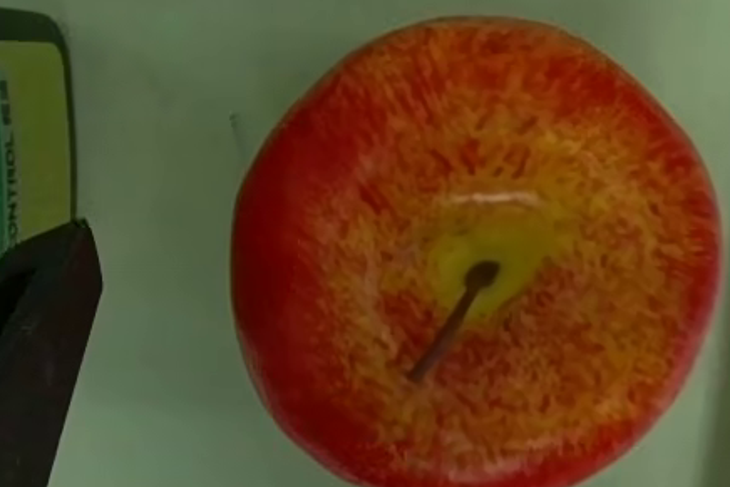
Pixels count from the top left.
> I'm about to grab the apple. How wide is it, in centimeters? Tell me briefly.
Probably around 7.0 centimeters.
